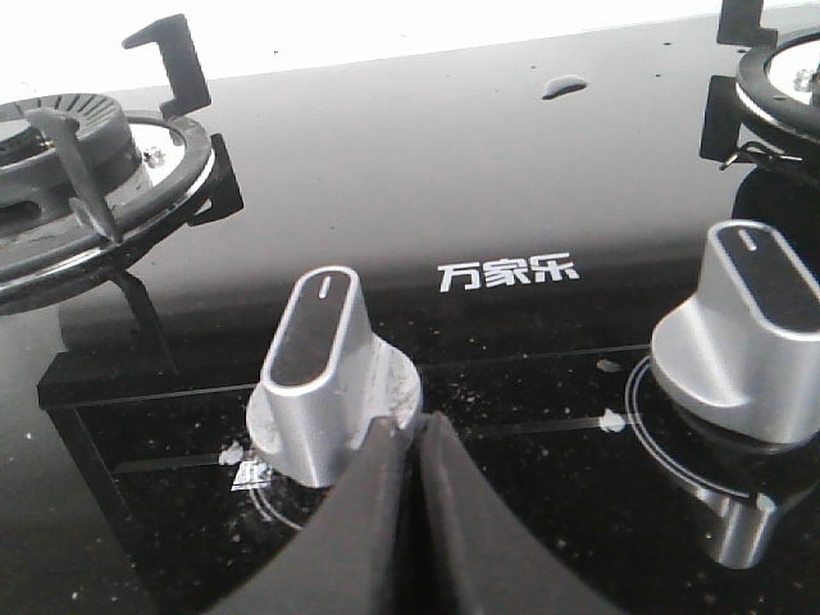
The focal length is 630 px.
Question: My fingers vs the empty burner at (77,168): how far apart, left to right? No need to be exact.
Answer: left 0.13m

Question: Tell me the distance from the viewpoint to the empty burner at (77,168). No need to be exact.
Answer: 0.25m

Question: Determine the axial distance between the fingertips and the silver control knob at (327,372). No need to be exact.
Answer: 0.02m

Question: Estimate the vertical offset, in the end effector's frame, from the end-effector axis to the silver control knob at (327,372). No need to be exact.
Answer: up 0.01m

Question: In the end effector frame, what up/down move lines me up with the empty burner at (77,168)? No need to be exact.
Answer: up 0.03m

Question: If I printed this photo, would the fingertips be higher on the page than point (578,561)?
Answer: yes

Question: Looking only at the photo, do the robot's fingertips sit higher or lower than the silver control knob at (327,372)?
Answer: lower

